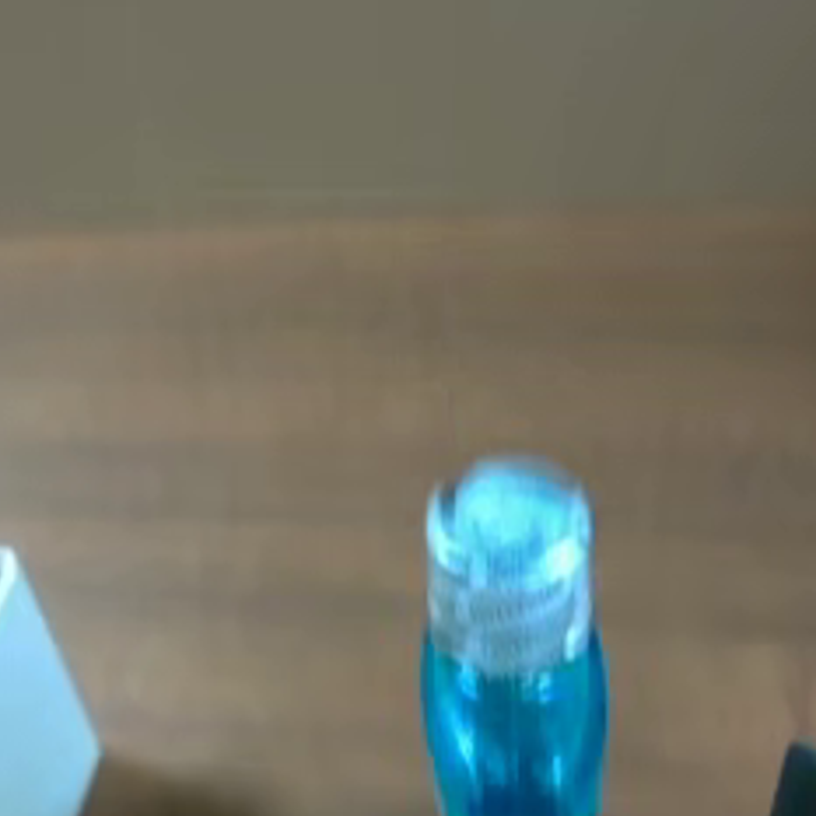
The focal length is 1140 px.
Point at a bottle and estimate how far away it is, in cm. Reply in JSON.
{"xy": [513, 646], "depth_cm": 21.3}
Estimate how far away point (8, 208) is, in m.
0.667
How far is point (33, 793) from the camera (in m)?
0.341
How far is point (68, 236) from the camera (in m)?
0.674
